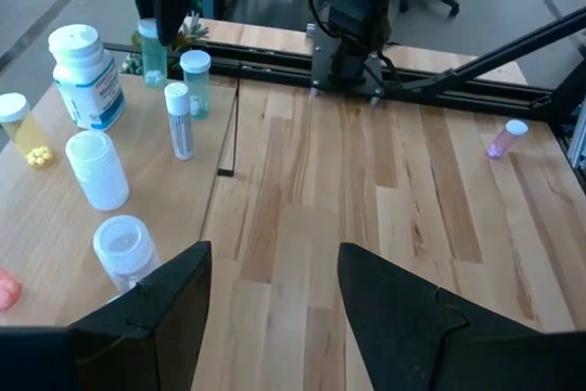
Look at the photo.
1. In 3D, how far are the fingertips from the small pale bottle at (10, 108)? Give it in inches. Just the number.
10.5
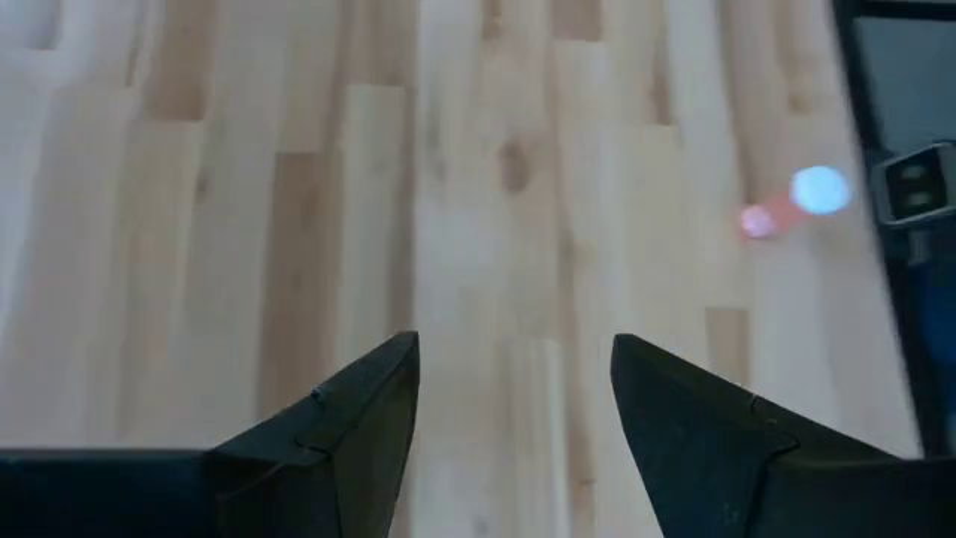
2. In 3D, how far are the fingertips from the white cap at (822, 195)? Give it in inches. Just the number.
9.6
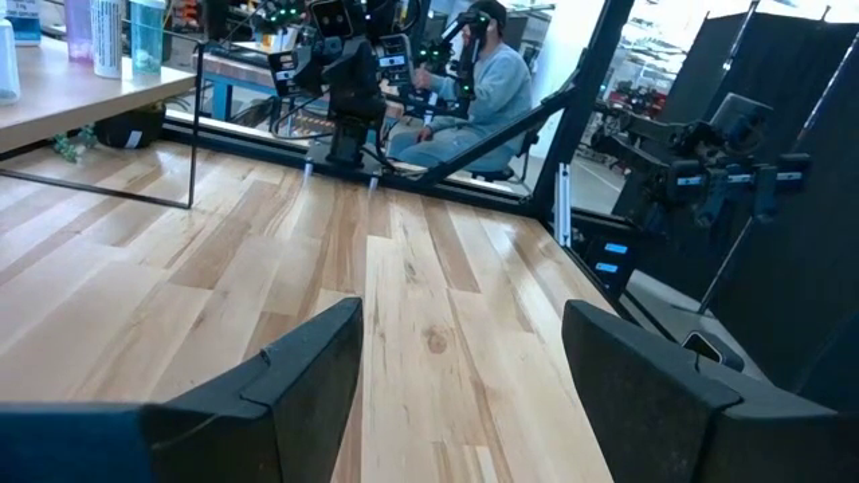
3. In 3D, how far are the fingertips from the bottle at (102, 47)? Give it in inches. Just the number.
14.7
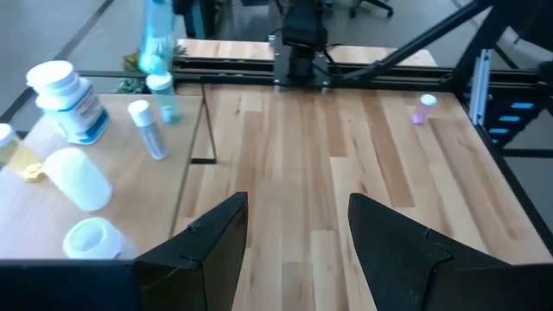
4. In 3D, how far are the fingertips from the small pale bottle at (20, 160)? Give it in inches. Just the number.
12.4
